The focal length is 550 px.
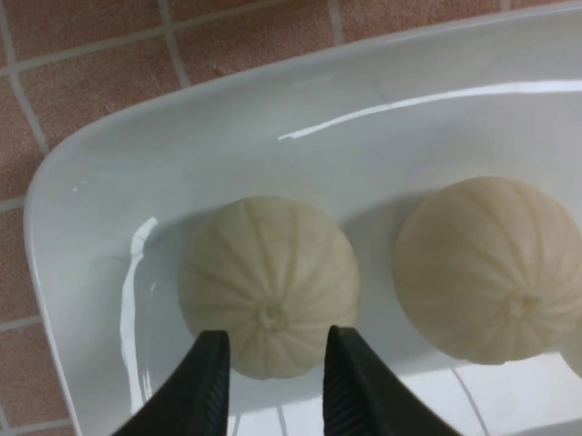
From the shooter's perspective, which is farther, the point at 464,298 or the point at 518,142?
the point at 518,142

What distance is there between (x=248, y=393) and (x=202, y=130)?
0.090 metres

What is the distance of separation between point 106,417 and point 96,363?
0.020 metres

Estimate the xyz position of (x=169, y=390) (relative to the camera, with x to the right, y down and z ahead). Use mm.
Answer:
(-19, 28, 86)

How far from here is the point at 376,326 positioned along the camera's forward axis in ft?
0.597

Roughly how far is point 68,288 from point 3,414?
0.225ft

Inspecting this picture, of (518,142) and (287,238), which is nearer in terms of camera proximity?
(287,238)

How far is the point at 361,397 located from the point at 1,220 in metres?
0.137

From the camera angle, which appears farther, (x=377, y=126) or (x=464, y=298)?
(x=377, y=126)

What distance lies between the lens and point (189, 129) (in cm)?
15.5

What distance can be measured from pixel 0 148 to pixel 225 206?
7.4cm

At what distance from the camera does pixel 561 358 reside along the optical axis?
18.6cm

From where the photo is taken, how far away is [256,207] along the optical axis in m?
0.149

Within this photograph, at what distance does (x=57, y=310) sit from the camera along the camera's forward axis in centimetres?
15.6

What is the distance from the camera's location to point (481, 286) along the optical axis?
0.136m

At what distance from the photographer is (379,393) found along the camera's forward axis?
0.088m

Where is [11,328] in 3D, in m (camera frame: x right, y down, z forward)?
(-0.095, 0.038, 0.181)

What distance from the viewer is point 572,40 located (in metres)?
0.163

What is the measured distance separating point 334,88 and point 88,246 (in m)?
0.085

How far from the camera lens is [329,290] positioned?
0.138 metres

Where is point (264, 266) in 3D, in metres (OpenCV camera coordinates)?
(-0.007, 0.012, 0.135)
